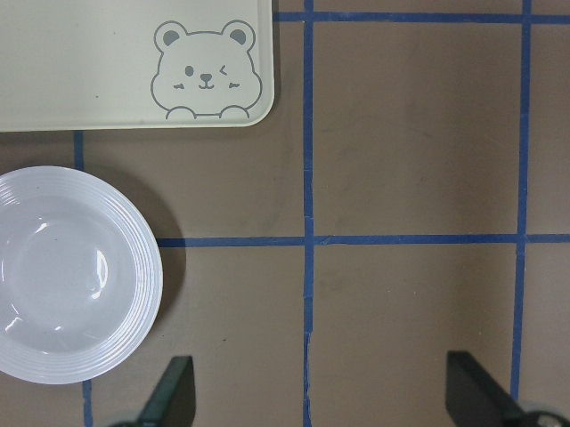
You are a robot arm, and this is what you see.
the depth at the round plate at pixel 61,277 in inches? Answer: about 17.7 in
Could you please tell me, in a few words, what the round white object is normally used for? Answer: Serving or holding food
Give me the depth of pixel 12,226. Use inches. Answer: about 16.9 in
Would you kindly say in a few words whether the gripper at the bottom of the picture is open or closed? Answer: It is open
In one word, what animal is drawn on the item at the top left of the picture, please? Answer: Bear
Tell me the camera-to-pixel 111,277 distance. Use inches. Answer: about 17.7 in
